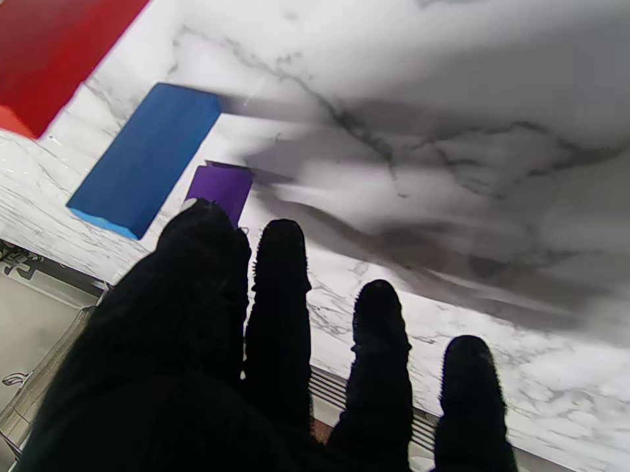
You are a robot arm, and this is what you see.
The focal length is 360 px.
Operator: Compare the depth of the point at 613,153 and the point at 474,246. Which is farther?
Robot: point at 474,246
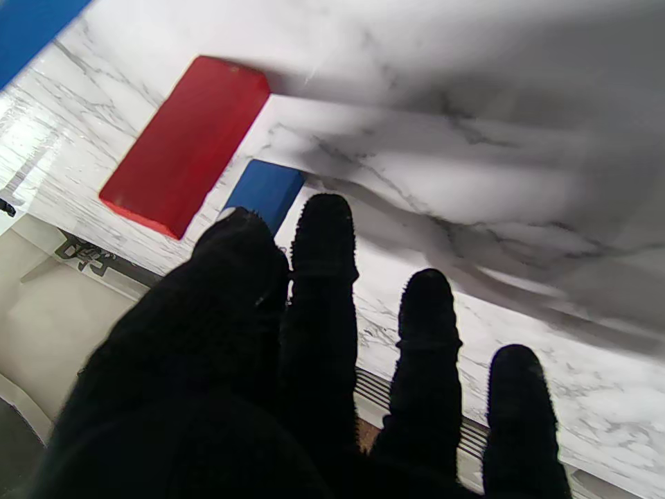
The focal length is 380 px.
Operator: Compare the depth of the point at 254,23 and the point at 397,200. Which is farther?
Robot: point at 397,200
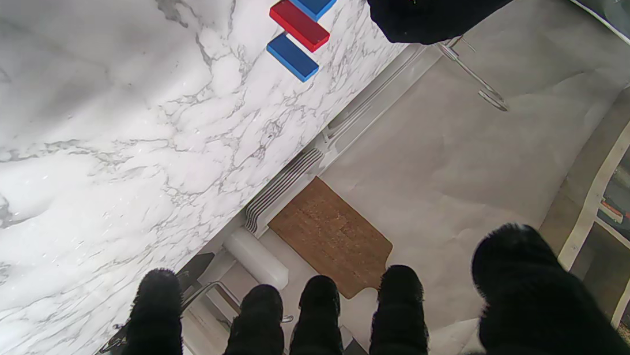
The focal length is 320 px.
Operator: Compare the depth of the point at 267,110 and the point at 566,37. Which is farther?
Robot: point at 566,37
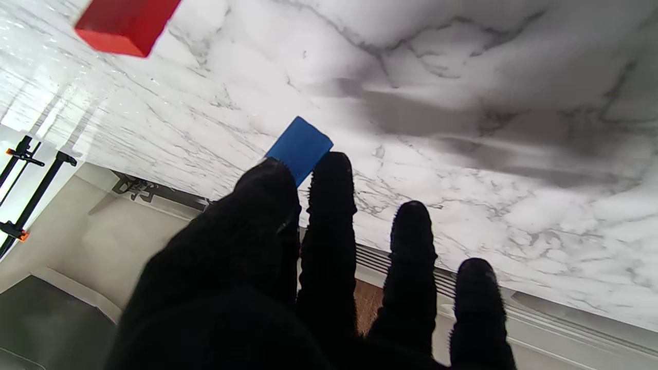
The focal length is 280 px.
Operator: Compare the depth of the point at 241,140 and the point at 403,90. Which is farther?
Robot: point at 241,140
